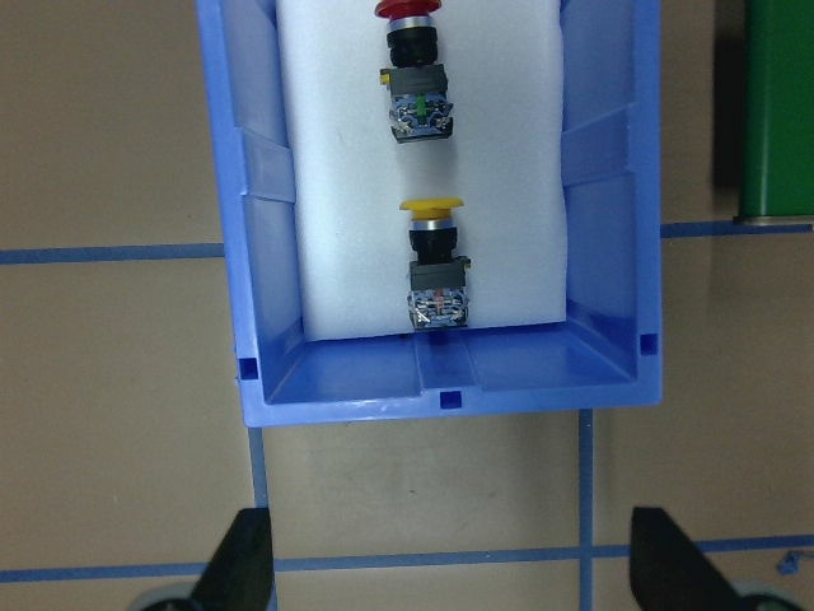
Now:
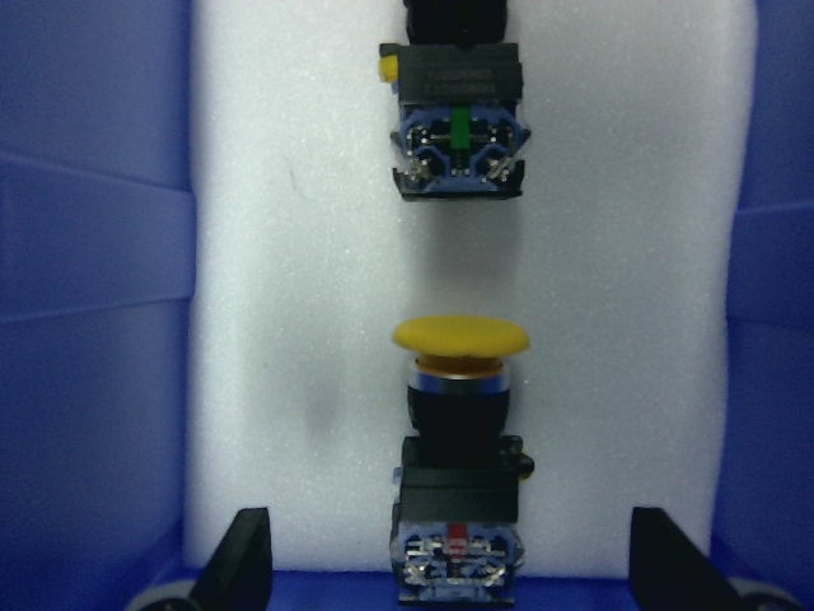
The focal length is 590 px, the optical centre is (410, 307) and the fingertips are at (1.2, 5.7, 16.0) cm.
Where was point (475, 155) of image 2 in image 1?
[429, 117]
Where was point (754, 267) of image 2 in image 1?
[572, 159]
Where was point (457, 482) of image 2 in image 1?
[436, 270]
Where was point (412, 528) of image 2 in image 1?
[418, 294]
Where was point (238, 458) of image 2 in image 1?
[327, 283]
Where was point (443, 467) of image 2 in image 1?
[429, 264]
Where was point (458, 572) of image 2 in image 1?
[441, 312]
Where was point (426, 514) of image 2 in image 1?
[424, 286]
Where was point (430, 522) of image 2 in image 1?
[426, 290]
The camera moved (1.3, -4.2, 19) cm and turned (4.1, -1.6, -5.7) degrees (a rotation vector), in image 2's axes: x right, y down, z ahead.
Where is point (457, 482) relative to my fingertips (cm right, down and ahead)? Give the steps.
Match in image 1: (436, 270)
Lens distortion: small
Corrected for the turn = (436, 270) rotated by (-4.1, 1.6, 5.7) degrees = (454, 316)
Shift in y = 316 − 482 = -166 px
Pixels from centre = 316 − 307 = 9 px
Depth = (focal length × move down − pixels from centre × move ahead) ÷ shift = (590 × (-4.2) − 9 × 19) ÷ (-166) = (-2478 − 171) ÷ (-166) = -2649 ÷ (-166) = 16.0 cm
Right of the camera = (x − centre x) × depth ÷ focal length = (457 − 410) × 16.0 ÷ 590 = 1.3 cm
Down from the camera = (y − centre y) × depth ÷ focal length = (482 − 307) × 16.0 ÷ 590 = 4.7 cm
Offset = (right, down, depth) − fingertips = (1.3, 4.7, 16.0) − (1.2, 5.7, 16.0) = (0.1, -1.0, 0.0) cm
Between the fingers? maybe
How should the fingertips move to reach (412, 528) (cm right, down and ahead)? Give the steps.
Match in image 1: (418, 294)
Lens distortion: small
Corrected for the turn = (418, 294) rotated by (-4.1, 1.6, 5.7) degrees = (434, 338)
Shift in y = 338 − 528 = -190 px
Pixels from centre = 338 − 307 = 31 px
Depth = (focal length × move down − pixels from centre × move ahead) ÷ shift = (590 × (-4.2) − 31 × 19) ÷ (-190) = (-2478 − 589) ÷ (-190) = -3067 ÷ (-190) = 16.1 cm
Right of the camera = (x − centre x) × depth ÷ focal length = (412 − 410) × 16.1 ÷ 590 = 0.1 cm
Down from the camera = (y − centre y) × depth ÷ focal length = (528 − 307) × 16.1 ÷ 590 = 6.0 cm
Offset = (right, down, depth) − fingertips = (0.1, 6.0, 16.1) − (1.2, 5.7, 16.0) = (-1.1, 0.3, 0.1) cm
Between the fingers? yes
